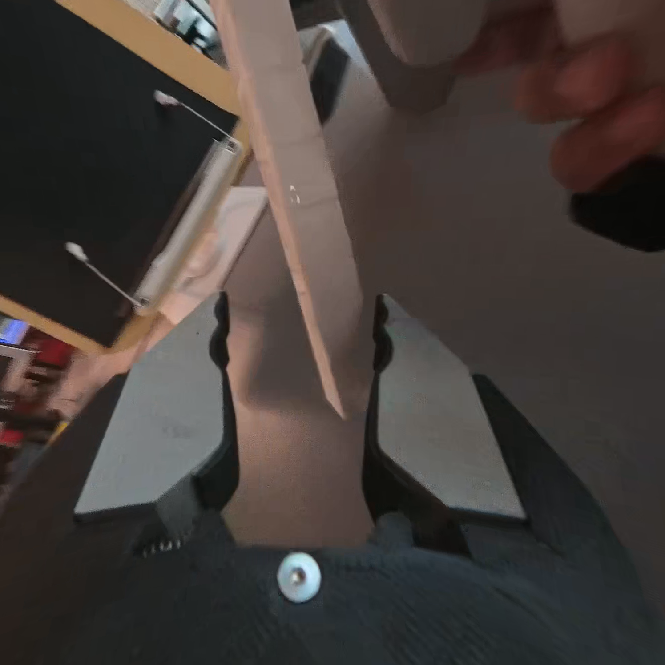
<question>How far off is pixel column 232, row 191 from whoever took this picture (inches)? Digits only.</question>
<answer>21.5</answer>
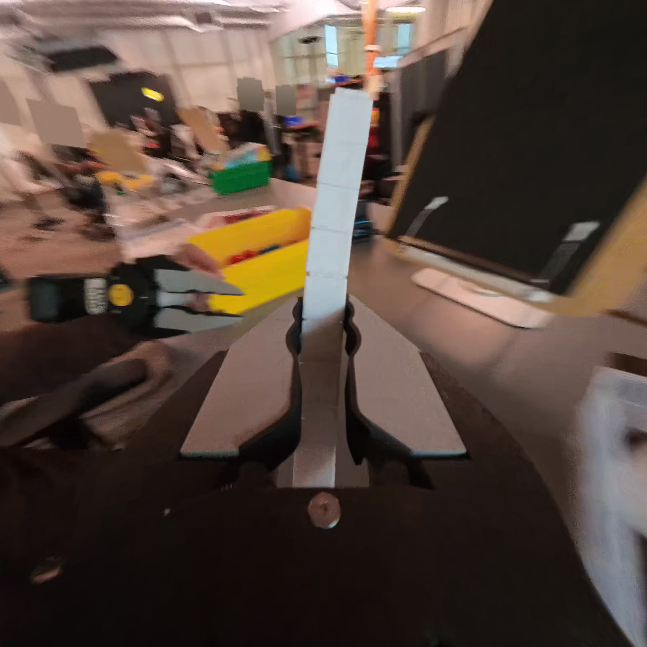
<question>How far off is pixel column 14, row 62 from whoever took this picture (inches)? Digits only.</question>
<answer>164.3</answer>
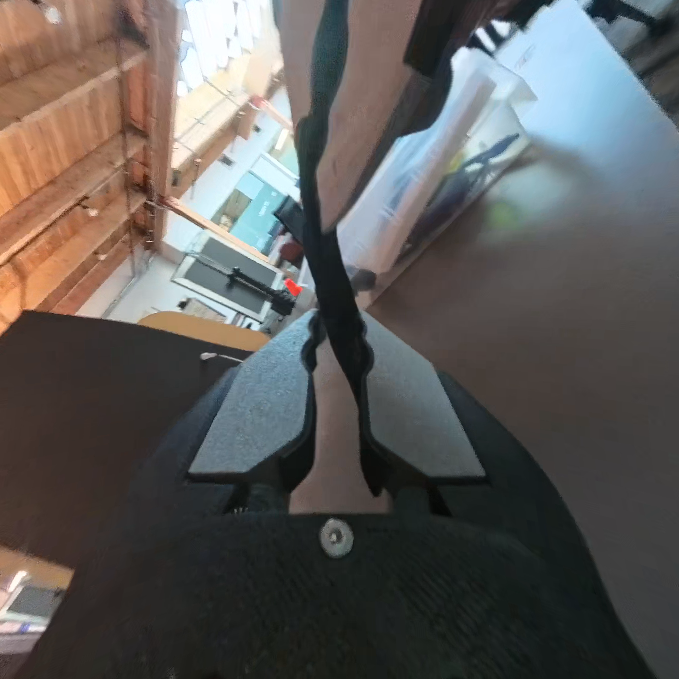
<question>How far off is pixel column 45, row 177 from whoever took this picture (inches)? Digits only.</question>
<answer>136.7</answer>
